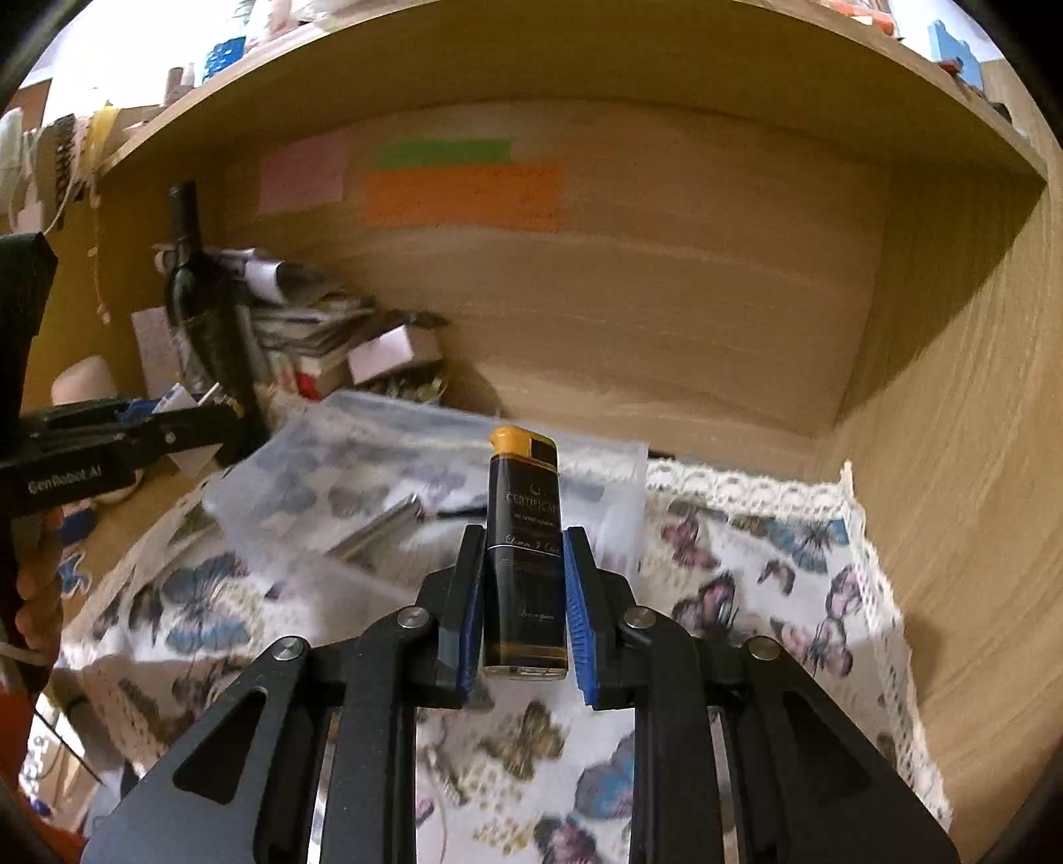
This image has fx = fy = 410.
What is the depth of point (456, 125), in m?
0.300
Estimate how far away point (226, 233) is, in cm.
41.8
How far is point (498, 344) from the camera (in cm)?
41.5
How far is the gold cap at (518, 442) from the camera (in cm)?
13.9
